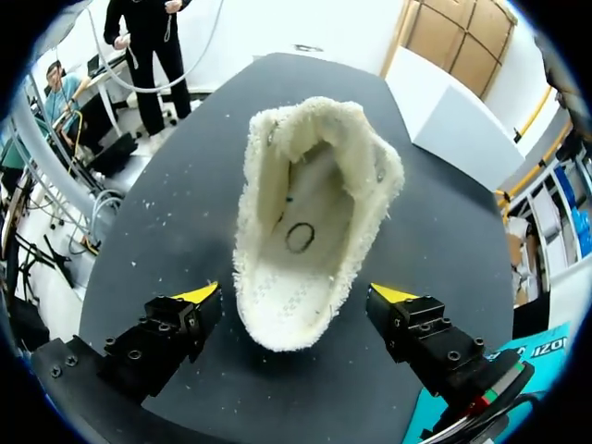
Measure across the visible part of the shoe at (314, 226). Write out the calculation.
Real span ≈ 8.2 cm
Edge pixels: (238, 216), (375, 234)
Span in the image = √((375 − 238)² + (234 − 216)²) = 138 px
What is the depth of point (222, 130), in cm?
24.0
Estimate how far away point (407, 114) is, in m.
0.317
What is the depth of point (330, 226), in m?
0.179
